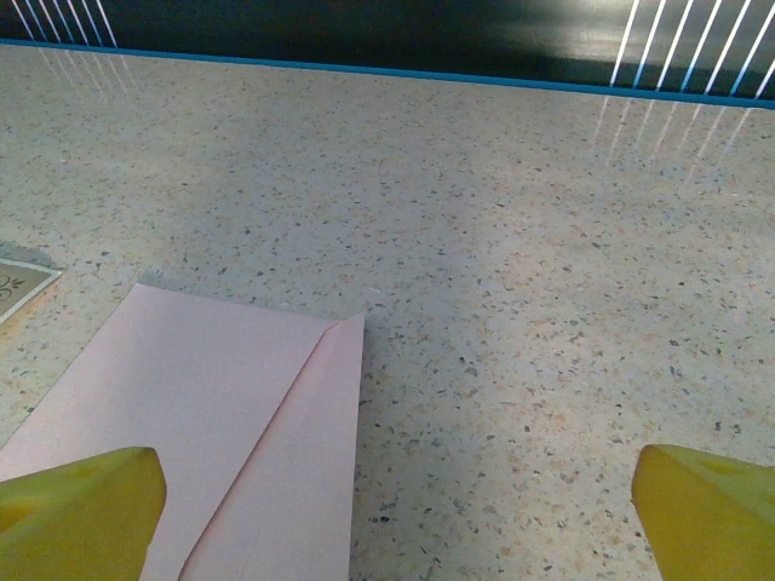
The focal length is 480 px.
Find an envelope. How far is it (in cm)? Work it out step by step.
Pixel: (240, 392)
Opposite edges: (22, 425), (353, 446)
Size in the image = √((353 − 22)² + (446 − 425)²) = 332 px
Actual size ≈ 13.4 cm
Depth = focal length × actual size / size in the image = 480 × 13.4 / 332 = 19.4 cm
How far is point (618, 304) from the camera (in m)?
0.22
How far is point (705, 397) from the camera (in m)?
0.19
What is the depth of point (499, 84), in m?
0.40
